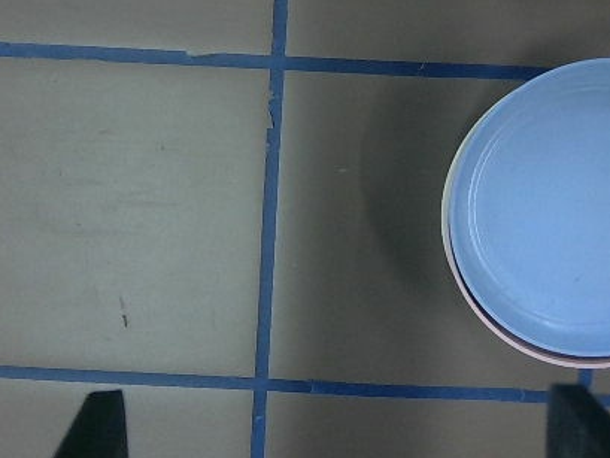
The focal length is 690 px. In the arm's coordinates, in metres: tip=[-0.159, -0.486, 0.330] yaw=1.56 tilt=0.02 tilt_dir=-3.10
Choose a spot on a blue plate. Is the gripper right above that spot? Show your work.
Blue plate: at (600, 208)
Spot straight below the gripper: (300, 192)
Error right in the image ≈ 0.213 m
Error up in the image ≈ -0.016 m
Image right, in the arm's axes = (cos(yaw), sin(yaw)) = (cos(1.56), sin(1.56)) = (0.011, 1.000)
Image up, in the arm's axes = (-sin(yaw), cos(yaw)) = (-1.000, 0.011)
Move = error right * image right + error up * image up = 0.213 * (0.011, 1.000) + (-0.016) * (-1.000, 0.011) = (0.018, 0.213) m
Goal = tip + move = (-0.159, -0.486) + (0.018, 0.213) = (-0.141, -0.273) m
Distance to move = sqrt(0.018^2 + 0.213^2) = 0.214 m
Lined up (within 0.02 m)? 0.214 >= 0.02, so no
